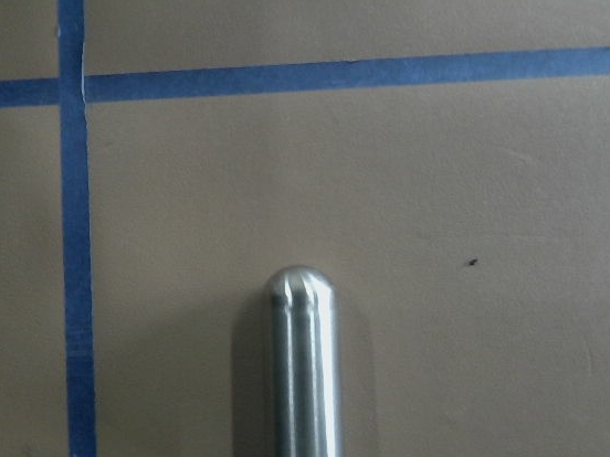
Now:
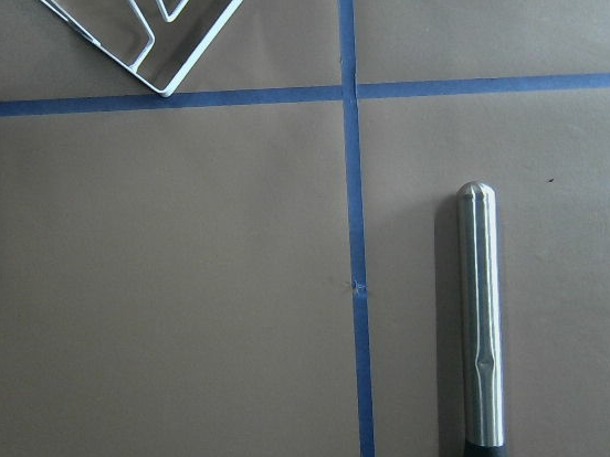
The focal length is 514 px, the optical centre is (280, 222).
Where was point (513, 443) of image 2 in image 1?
out of view
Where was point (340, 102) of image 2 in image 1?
[55, 109]
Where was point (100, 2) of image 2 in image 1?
out of view
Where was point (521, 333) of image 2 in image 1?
out of view
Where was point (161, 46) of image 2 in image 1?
out of view
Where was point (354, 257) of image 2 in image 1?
[73, 410]
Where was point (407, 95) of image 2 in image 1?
[181, 95]
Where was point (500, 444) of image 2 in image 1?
out of view
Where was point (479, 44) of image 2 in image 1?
out of view
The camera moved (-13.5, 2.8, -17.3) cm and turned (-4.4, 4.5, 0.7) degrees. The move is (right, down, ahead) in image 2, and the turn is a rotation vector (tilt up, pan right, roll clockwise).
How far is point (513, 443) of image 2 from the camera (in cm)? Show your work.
In image 1: out of view, so can't triangulate
Estimated depth ~ 35.7 cm
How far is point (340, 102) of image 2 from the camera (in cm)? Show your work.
In image 1: (55, 109)
Lens distortion: small
Without the rotation = (55, 109) rotated by (4.4, -4.5, -0.7) degrees = (-2, 65)
Shift in x = -2 - 340 = -342 px
Pixels from centre = -2 - 280 = -282 px
Depth = (focal length * move right - pixels from centre * move ahead) / shift = (514 * (-13.5) - (-282) * (-17.3)) / (-342) = (-6939 - 4878.6) / (-342) = -11817.6 / (-342) = 34.6 cm
